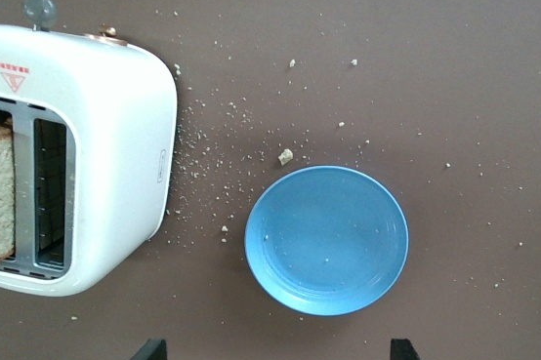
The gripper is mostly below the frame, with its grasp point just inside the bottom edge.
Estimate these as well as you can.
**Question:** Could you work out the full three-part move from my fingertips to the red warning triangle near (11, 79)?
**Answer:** Left: 7.9in, up: 5.6in, forward: 4.7in.

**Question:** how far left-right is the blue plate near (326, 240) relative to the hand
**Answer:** Right: 1.5in.

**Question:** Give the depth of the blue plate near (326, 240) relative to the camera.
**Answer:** 18.7in.

